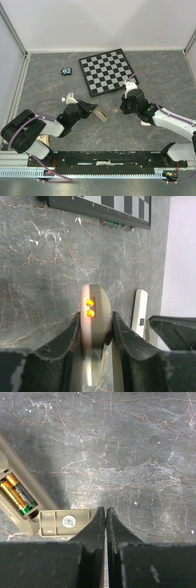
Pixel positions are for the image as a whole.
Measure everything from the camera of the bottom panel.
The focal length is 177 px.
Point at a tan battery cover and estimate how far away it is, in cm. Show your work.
Position in the image: (64, 522)
Opposite edges: (67, 510), (68, 535)
Apparent span = √((68 - 67)² + (535 - 510)²) = 25 px
Actual span ≈ 2.2 cm
Distance from the camera = focal length × actual span / apparent span = 177 × 2.2 / 25 = 15.6 cm
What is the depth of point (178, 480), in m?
0.201
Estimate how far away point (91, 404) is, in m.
0.218
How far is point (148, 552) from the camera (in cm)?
3.4
